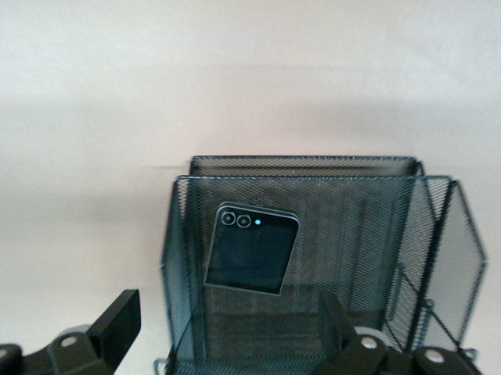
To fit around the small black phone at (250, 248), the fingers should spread 70mm.
